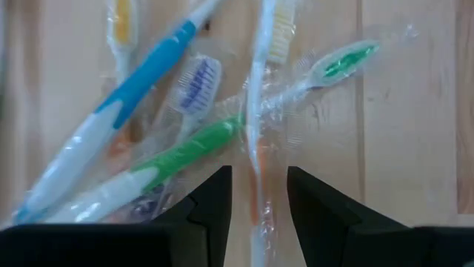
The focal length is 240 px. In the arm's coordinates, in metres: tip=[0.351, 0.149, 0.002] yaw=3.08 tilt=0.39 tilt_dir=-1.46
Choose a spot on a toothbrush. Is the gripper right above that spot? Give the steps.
Toothbrush: at (92, 136)
Spot straight below the gripper: (259, 171)
Offset right in the image ≈ -0.080 m
Offset up in the image ≈ 0.017 m
Image right, in the arm's axes = (cos(yaw), sin(yaw)) = (cos(3.08), sin(3.08)) = (-0.998, 0.062)
Image up, in the arm's axes = (-sin(yaw), cos(yaw)) = (-0.062, -0.998)
Move = offset right * image right + offset up * image up = -0.080 * (-0.998, 0.062) + 0.017 * (-0.062, -0.998) = (0.079, -0.022) m
New position = tip + move = (0.351, 0.149) + (0.079, -0.022) = (0.430, 0.127) m
Length of the move = sqrt(0.079^2 + (-0.022)^2) = 0.082 m
Lined up (within 0.02 m)? 0.082 >= 0.02, so no
